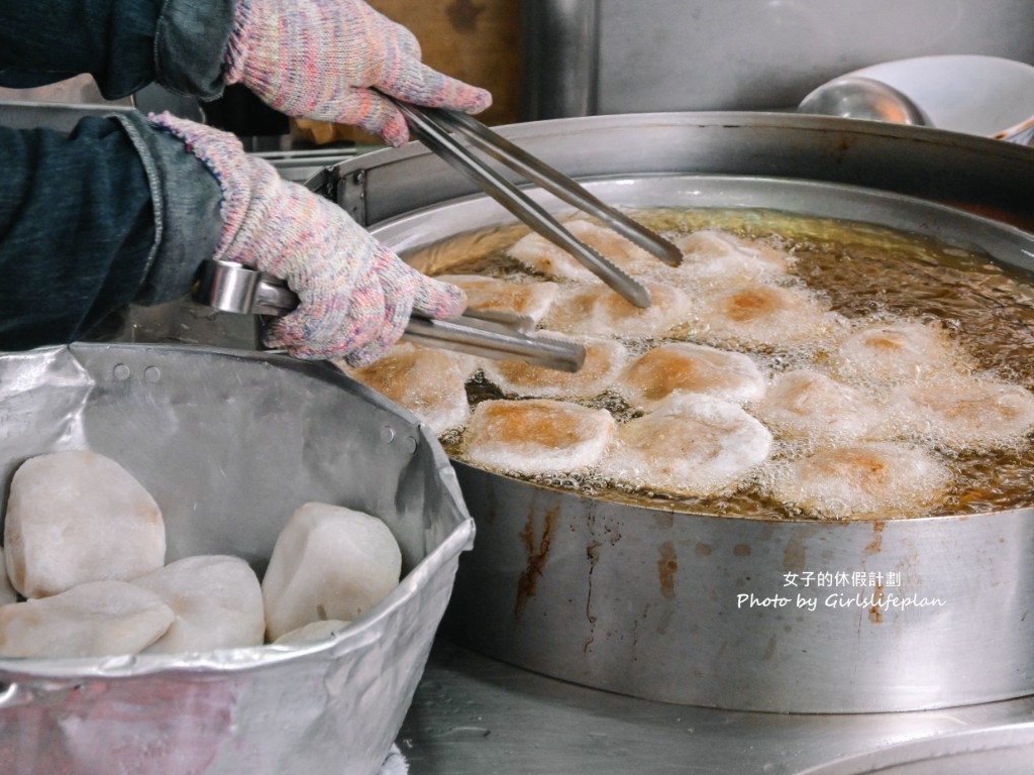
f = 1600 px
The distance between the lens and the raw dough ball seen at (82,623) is 753 millimetres.
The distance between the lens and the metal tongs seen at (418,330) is 901 millimetres.
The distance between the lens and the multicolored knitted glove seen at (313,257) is 847 millimetres.
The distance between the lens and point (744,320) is 1148 millimetres.
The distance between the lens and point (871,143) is 1337 millimetres.
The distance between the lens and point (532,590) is 892 millimetres.
